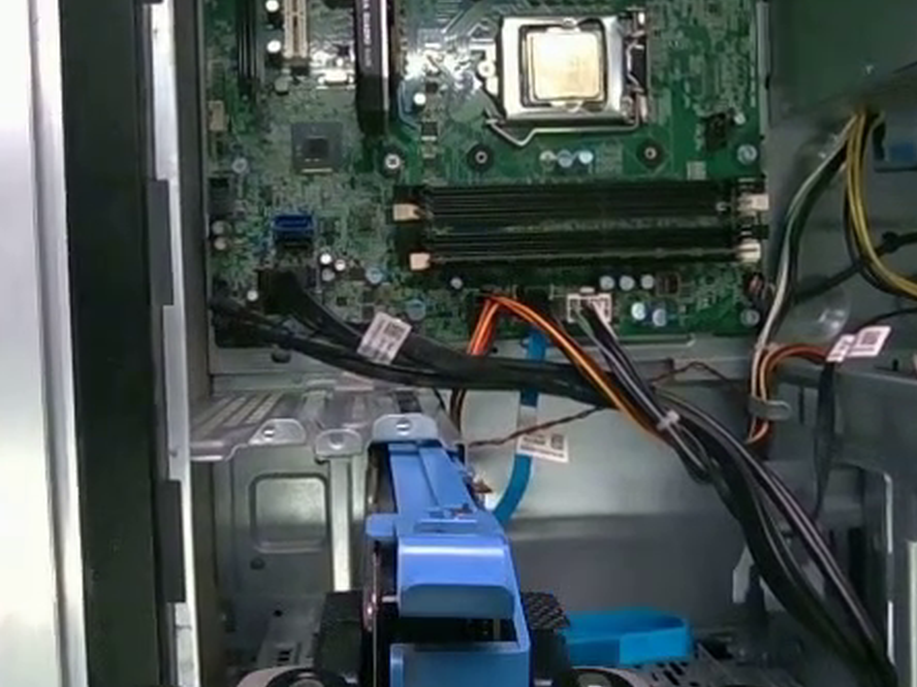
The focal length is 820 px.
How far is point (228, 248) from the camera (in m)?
0.355
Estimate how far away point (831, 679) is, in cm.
32.6
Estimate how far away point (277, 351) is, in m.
0.371
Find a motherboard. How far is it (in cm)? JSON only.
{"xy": [482, 79], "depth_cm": 35.8}
